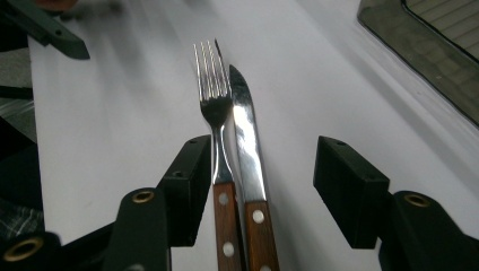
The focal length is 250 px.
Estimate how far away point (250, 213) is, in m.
0.136
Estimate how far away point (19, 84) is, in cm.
111.6
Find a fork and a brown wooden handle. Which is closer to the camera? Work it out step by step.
Fork: pixel (214, 81), depth ≈ 19.0 cm
Brown wooden handle: pixel (260, 236), depth ≈ 12.9 cm
Compare the depths: 12.9 < 19.0
Closer: brown wooden handle
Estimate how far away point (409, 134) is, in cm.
14.7
